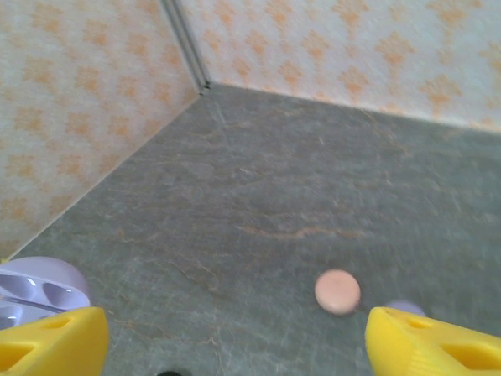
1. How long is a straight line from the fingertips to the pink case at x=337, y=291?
From the end effector fingertips to the pink case at x=337, y=291 it is 11.8 inches.
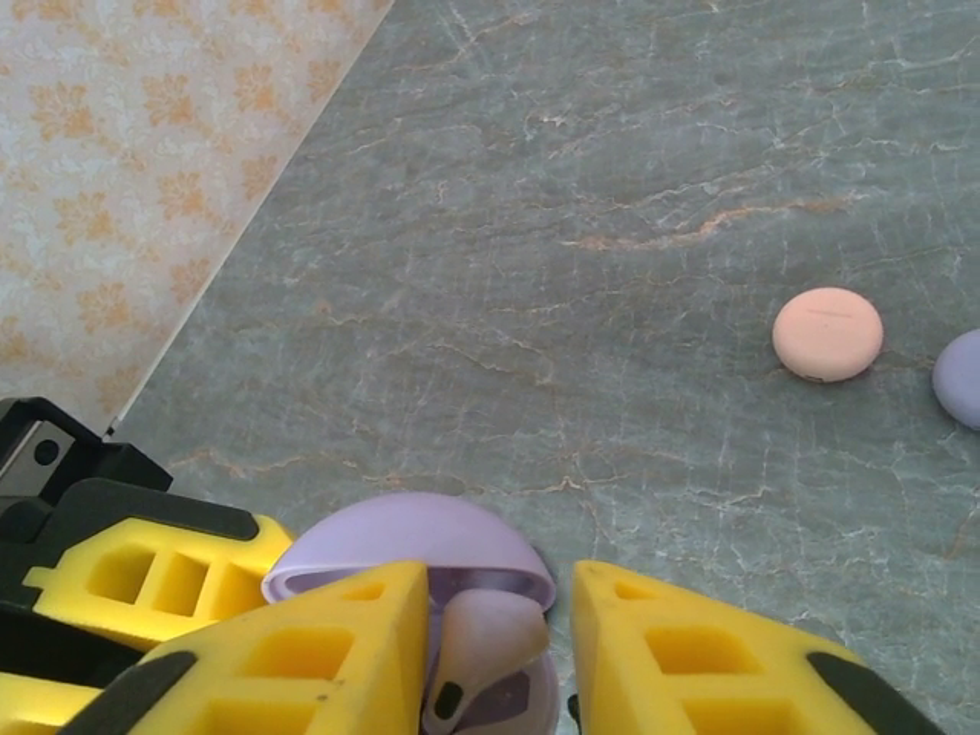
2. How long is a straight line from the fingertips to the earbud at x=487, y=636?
From the end effector fingertips to the earbud at x=487, y=636 it is 0.3 inches.
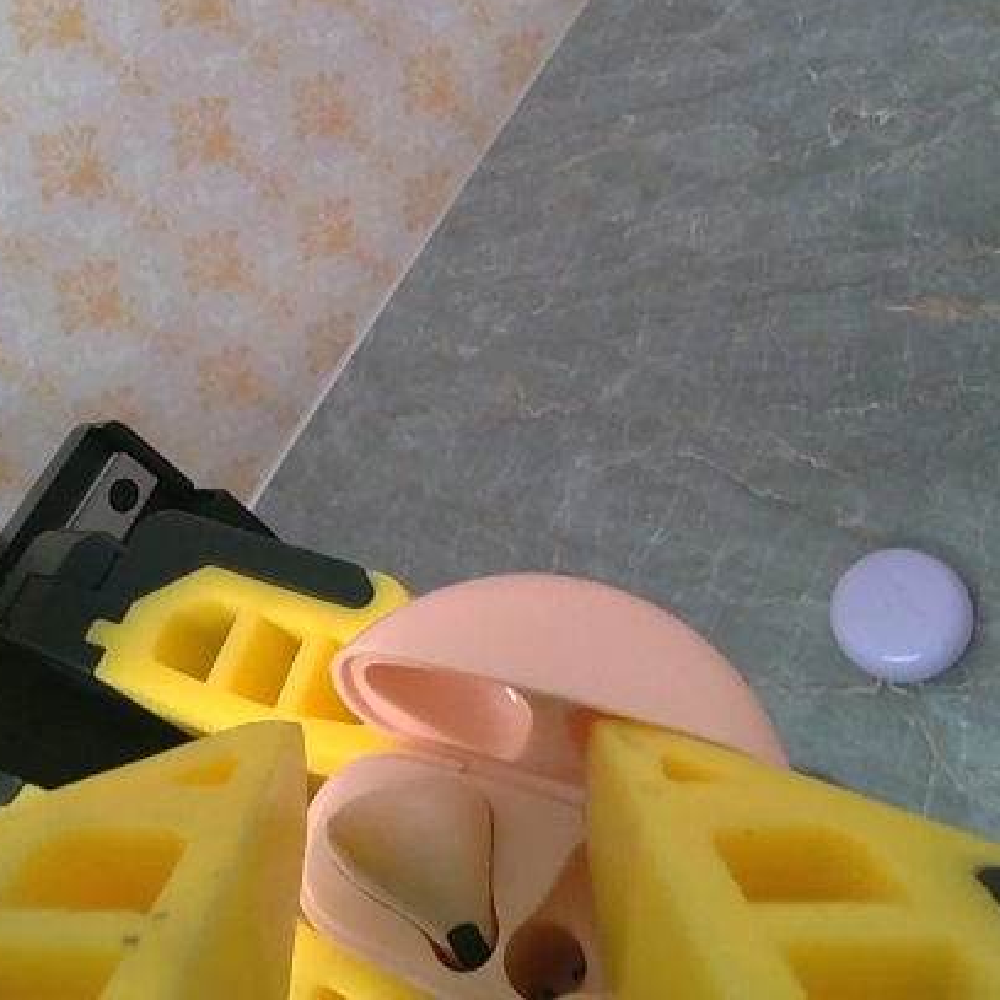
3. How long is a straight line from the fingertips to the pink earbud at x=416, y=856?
From the end effector fingertips to the pink earbud at x=416, y=856 it is 0.4 inches.
